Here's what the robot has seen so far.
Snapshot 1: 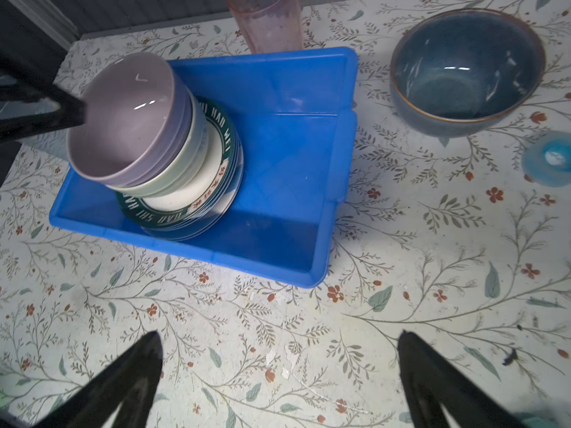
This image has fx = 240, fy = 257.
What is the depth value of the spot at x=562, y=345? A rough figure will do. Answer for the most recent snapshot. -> 23cm
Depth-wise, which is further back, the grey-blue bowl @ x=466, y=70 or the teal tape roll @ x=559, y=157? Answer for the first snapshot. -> the grey-blue bowl
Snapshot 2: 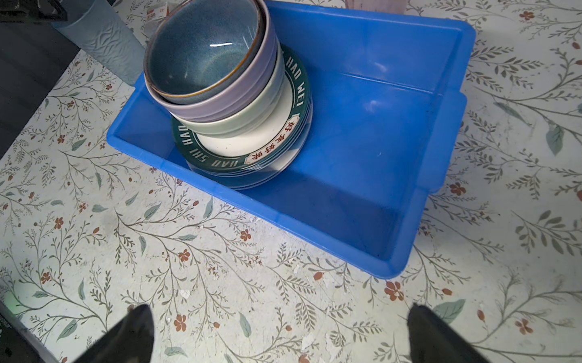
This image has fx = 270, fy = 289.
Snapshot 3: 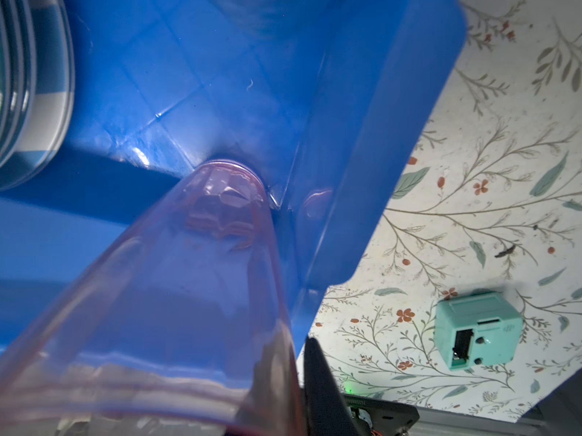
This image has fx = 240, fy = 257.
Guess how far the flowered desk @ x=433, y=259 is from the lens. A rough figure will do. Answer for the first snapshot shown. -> 27cm
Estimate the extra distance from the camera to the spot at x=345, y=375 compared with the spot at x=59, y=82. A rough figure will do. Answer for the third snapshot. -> 16cm
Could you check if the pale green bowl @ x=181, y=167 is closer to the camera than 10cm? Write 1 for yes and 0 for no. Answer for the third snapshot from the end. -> 0
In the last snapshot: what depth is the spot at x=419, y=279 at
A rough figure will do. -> 23cm
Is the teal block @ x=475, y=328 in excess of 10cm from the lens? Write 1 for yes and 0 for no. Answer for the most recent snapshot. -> 1
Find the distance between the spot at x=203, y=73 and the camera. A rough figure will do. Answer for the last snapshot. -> 14cm
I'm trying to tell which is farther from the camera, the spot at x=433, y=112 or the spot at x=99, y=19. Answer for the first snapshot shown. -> the spot at x=99, y=19
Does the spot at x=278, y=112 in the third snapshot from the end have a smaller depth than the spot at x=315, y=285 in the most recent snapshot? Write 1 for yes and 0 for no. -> 0
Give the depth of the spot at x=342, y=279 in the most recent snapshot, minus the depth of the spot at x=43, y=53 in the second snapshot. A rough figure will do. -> -47cm
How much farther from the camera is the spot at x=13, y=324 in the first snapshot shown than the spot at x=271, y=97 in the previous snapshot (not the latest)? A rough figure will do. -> 9cm
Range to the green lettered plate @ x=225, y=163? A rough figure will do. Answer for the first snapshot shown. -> 32cm
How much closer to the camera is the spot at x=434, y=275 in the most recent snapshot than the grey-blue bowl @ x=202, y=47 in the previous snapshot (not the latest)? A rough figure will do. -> 12cm
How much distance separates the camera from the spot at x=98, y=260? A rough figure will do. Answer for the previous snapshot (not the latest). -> 39cm
